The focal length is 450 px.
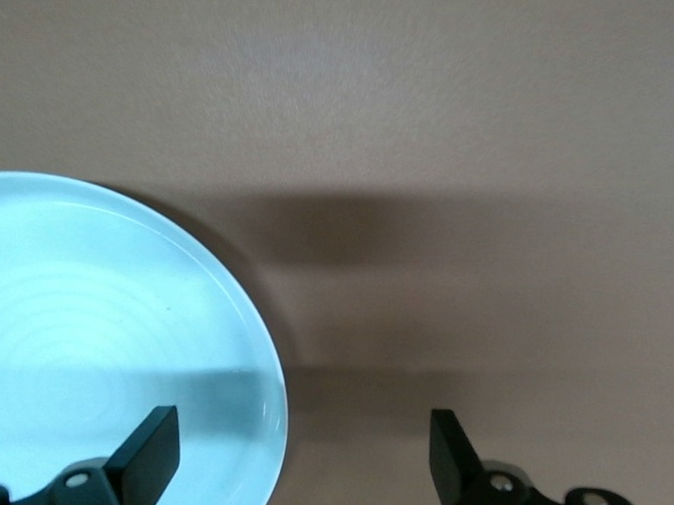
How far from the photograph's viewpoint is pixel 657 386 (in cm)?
18.9

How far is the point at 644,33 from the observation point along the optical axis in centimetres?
16.3

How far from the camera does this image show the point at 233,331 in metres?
0.179

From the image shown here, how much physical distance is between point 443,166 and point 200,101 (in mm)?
94

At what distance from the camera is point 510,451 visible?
7.62 inches

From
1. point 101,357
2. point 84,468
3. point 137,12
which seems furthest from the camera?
point 101,357

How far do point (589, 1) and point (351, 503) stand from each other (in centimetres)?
22.4

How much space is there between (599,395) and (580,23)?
15.0cm

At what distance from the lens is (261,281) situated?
0.583 ft

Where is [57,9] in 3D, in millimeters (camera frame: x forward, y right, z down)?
(158, -99, -86)

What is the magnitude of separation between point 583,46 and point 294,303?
0.479 ft

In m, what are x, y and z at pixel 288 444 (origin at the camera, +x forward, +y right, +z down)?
(0.191, -0.021, 0.084)

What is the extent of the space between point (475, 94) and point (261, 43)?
0.266ft

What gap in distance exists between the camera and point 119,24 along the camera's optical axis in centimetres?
15.9

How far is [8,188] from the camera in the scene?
0.537ft

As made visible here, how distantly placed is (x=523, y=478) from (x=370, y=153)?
0.382 feet

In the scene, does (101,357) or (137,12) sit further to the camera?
(101,357)

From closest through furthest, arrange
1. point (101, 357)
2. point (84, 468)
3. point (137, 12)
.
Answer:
point (84, 468) → point (137, 12) → point (101, 357)

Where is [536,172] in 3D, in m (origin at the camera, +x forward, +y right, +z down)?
(0.172, 0.077, -0.031)

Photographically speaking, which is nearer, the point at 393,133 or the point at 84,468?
the point at 84,468

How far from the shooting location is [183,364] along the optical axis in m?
0.182

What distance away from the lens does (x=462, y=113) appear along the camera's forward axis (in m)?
0.167
